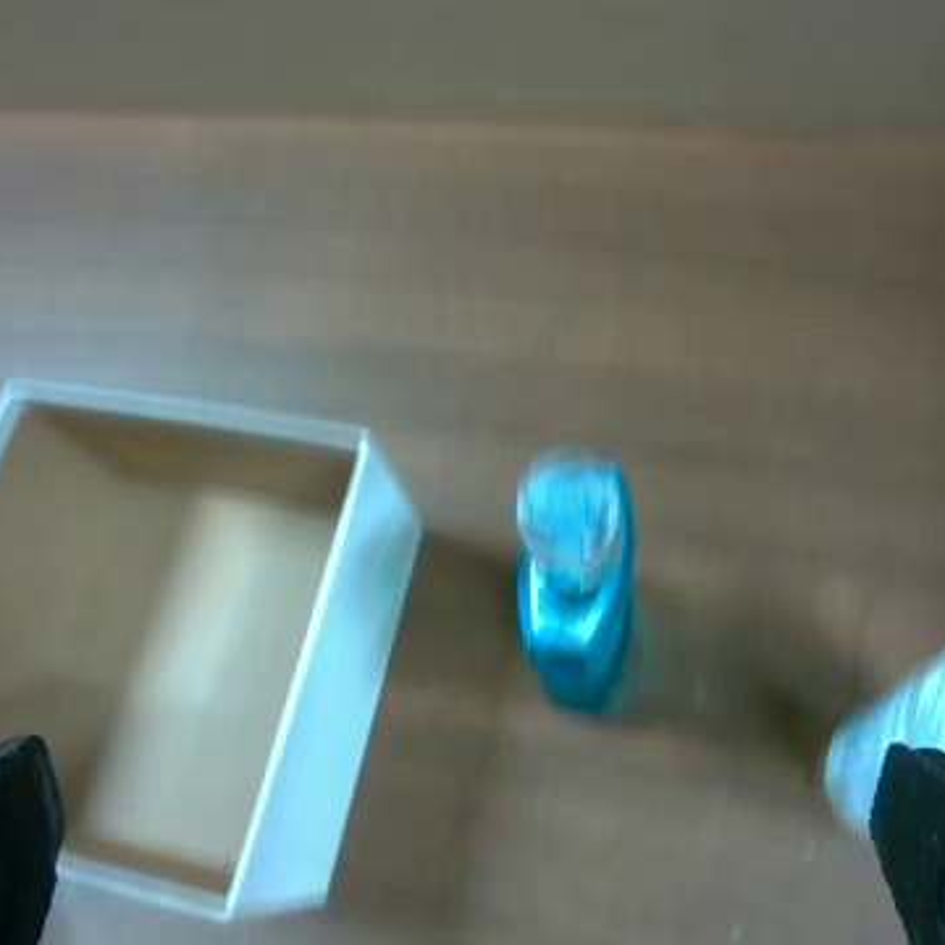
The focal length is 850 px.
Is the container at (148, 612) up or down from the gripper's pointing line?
down

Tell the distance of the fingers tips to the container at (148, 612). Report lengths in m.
~0.401 metres

